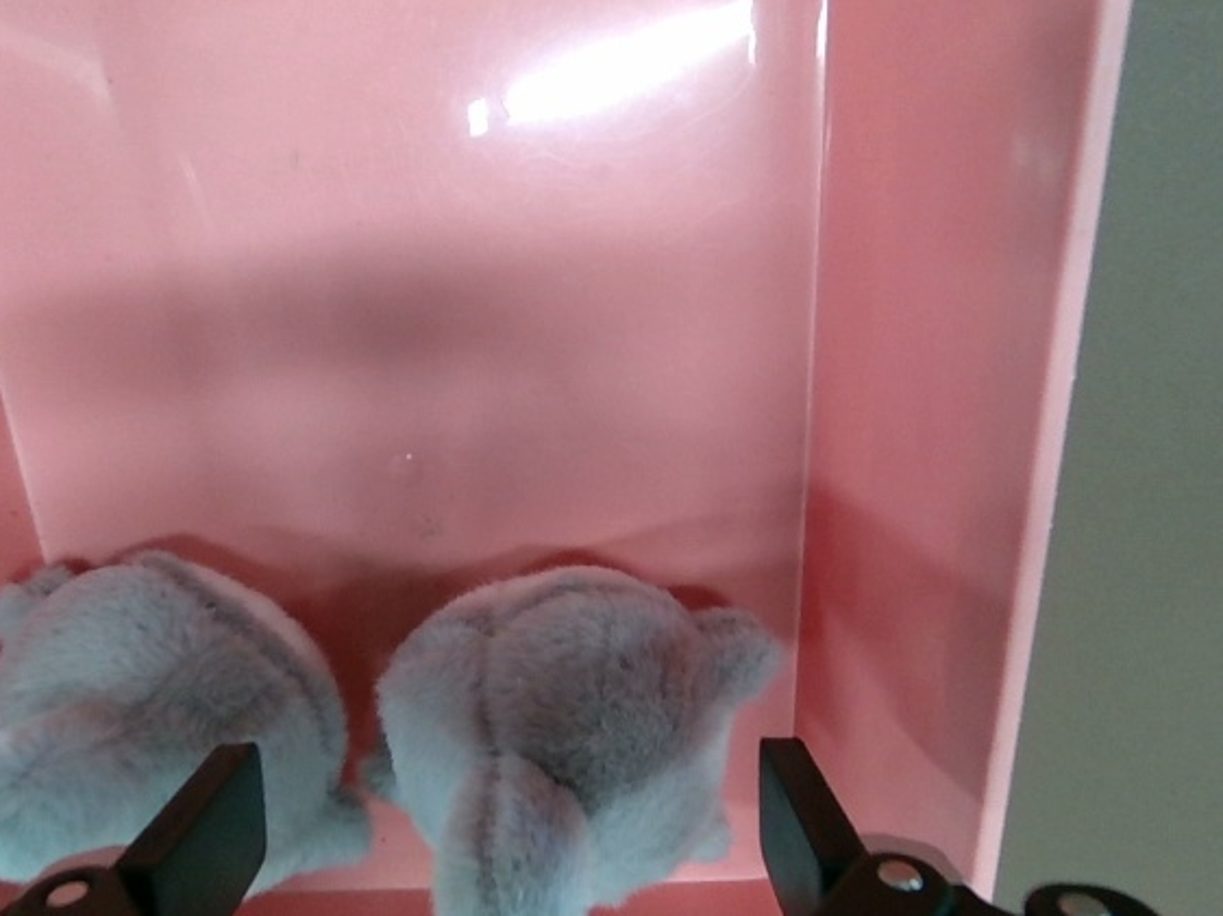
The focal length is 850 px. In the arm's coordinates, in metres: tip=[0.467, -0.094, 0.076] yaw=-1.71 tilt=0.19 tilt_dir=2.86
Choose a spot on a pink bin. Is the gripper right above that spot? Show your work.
Pink bin: pixel (379, 270)
Going straight down, the gripper lands at: (518, 692)
Gap right in the image ~ -0.036 m
Gap up in the image ~ 0.086 m
Image right, in the arm's axes = (cos(yaw), sin(yaw)) = (cos(-1.71), sin(-1.71)) = (-0.139, -0.990)
Image up, in the arm's axes = (-sin(yaw), cos(yaw)) = (0.990, -0.139)
Move = gap right * image right + gap up * image up = -0.036 * (-0.139, -0.990) + 0.086 * (0.990, -0.139) = (0.090, 0.024) m
Target = tip + move = (0.467, -0.094) + (0.090, 0.024) = (0.557, -0.070) m
Distance to move = sqrt(0.090**2 + 0.024**2) = 0.093 m
Lined up (within 0.02 m)? 0.093 >= 0.02, so no
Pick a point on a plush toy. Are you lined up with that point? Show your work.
Plush toy: pixel (149, 662)
Going straight down, the gripper lands at: (518, 692)
Gap right in the image ~ -0.085 m
Gap up in the image ~ 0.003 m
Image right, in the arm's axes = (cos(yaw), sin(yaw)) = (cos(-1.71), sin(-1.71)) = (-0.139, -0.990)
Image up, in the arm's axes = (-sin(yaw), cos(yaw)) = (0.990, -0.139)
Move = gap right * image right + gap up * image up = -0.085 * (-0.139, -0.990) + 0.003 * (0.990, -0.139) = (0.015, 0.084) m
Target = tip + move = (0.467, -0.094) + (0.015, 0.084) = (0.482, -0.010) m
Distance to move = sqrt(0.015**2 + 0.084**2) = 0.085 m
Lined up (within 0.02 m)? 0.085 >= 0.02, so no
